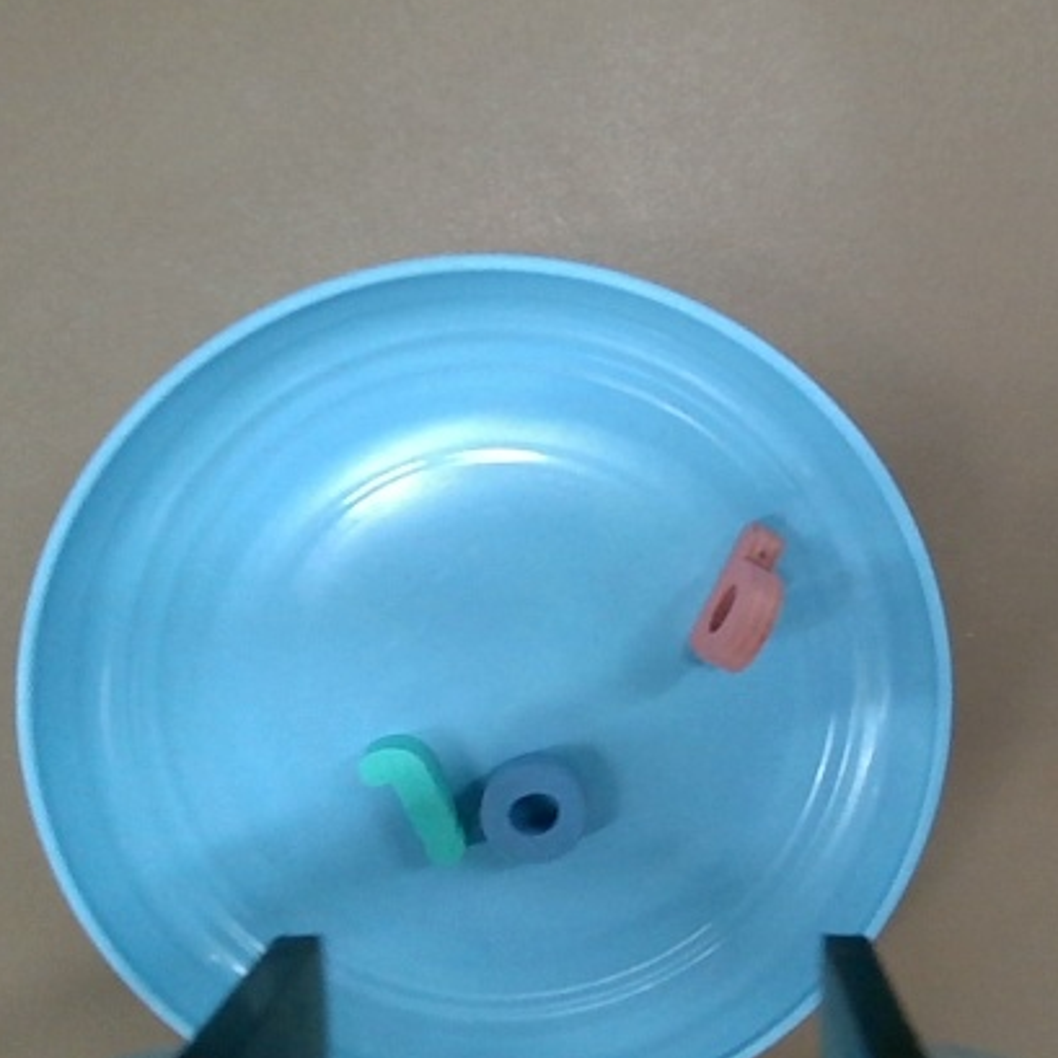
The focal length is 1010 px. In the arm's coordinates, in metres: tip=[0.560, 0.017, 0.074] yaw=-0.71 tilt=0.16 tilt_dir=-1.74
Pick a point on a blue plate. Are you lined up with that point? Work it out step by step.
Blue plate: at (435, 503)
Going straight down, the gripper lands at: (567, 802)
Offset right in the picture ~ -0.028 m
Offset up in the picture ~ 0.067 m
Picture right, in the arm's axes = (cos(yaw), sin(yaw)) = (cos(-0.71), sin(-0.71)) = (0.758, -0.652)
Picture up, in the arm's axes = (-sin(yaw), cos(yaw)) = (0.652, 0.758)
Move = offset right * picture right + offset up * picture up = -0.028 * (0.758, -0.652) + 0.067 * (0.652, 0.758) = (0.022, 0.069) m
Target = tip + move = (0.560, 0.017) + (0.022, 0.069) = (0.582, 0.086) m
Length of the move = sqrt(0.022**2 + 0.069**2) = 0.072 m
Lined up (within 0.02 m)? 0.072 >= 0.02, so no
